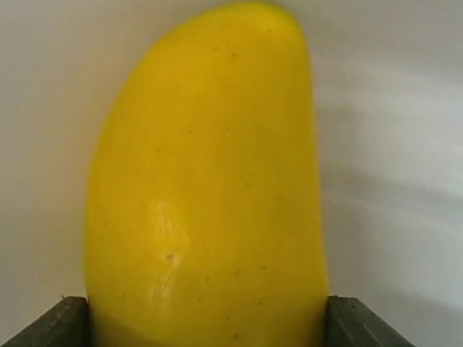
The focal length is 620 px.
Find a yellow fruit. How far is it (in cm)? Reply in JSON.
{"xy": [203, 221], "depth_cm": 12.9}
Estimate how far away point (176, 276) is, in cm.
12.8
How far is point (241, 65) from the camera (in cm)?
13.8
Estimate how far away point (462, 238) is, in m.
0.168
